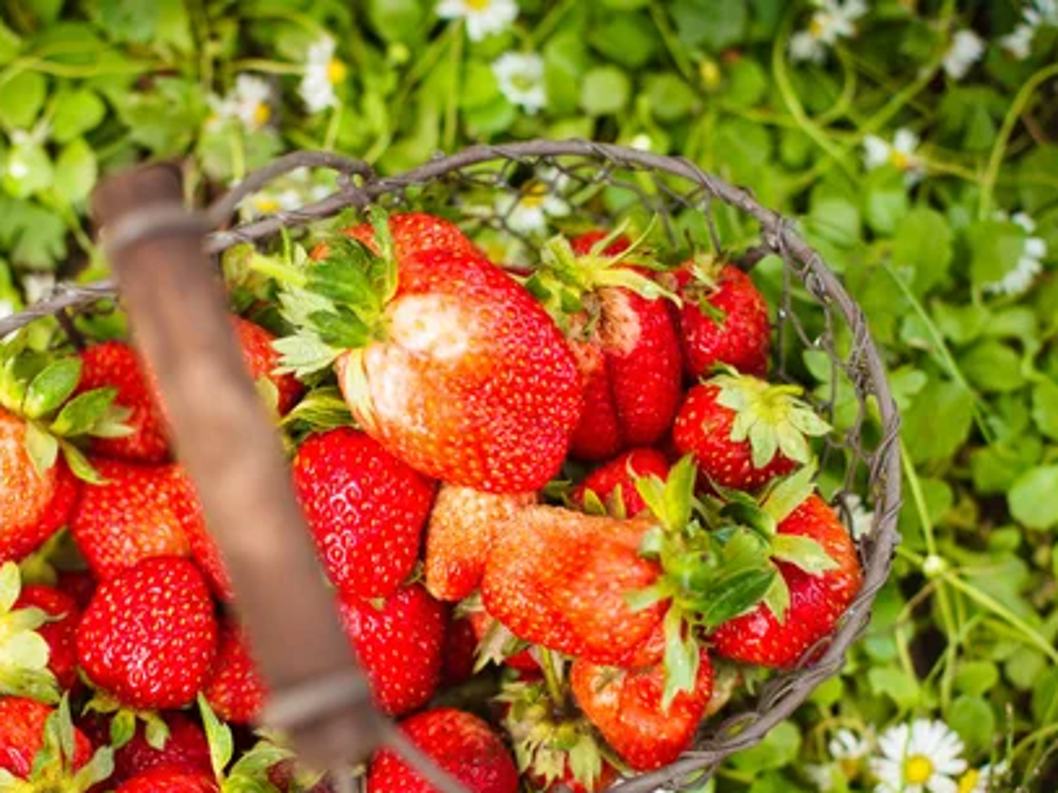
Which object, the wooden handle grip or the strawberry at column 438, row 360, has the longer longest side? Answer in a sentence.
I'd go with the wooden handle grip.
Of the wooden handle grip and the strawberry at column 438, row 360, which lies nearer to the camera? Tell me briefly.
Should be the wooden handle grip.
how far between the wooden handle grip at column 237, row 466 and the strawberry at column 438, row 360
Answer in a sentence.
My estimate is 7.8 cm.
